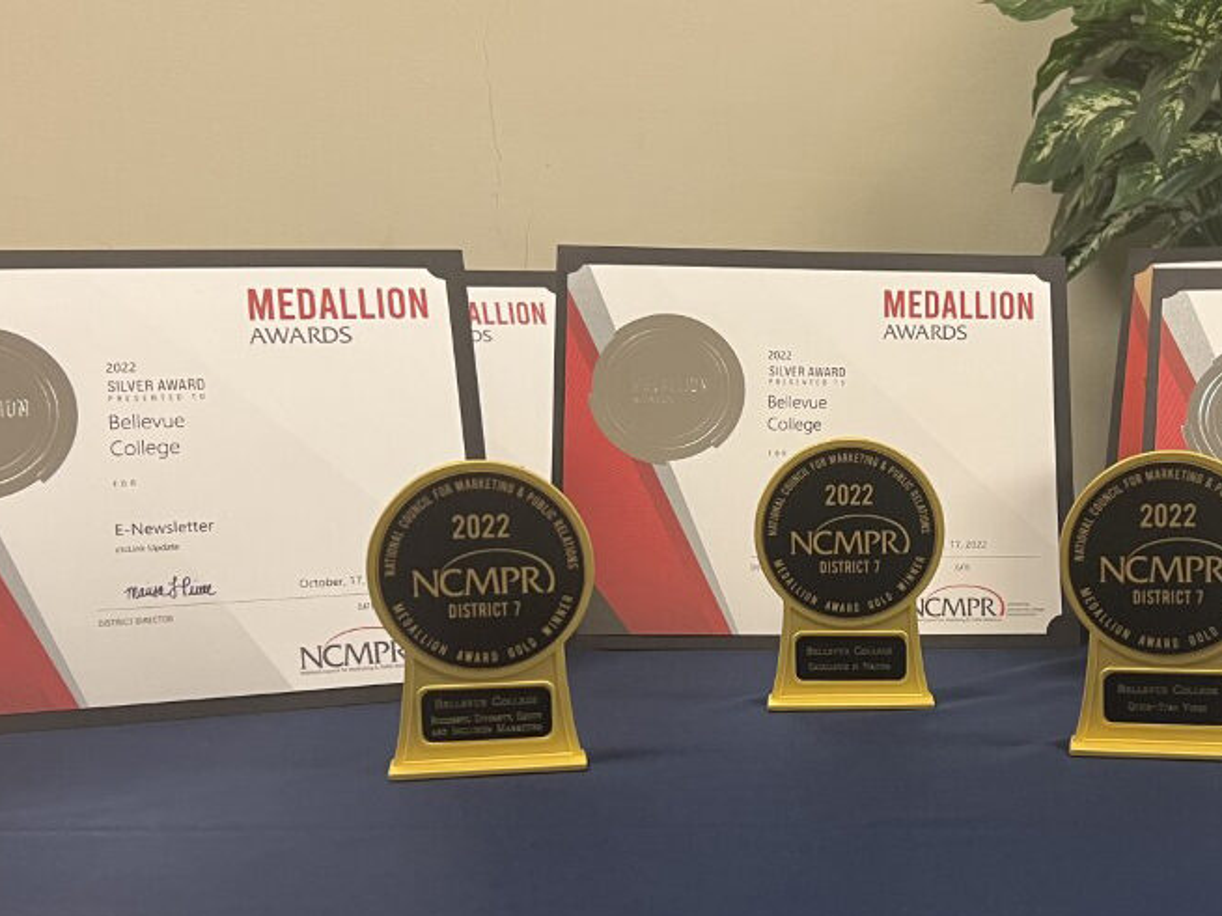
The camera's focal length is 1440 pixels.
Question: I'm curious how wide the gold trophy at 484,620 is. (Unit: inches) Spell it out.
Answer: three inches

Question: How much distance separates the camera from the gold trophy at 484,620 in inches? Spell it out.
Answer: twenty-four inches

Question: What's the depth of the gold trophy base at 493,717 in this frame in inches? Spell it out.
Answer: twenty-four inches

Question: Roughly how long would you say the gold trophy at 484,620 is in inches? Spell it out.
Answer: five inches

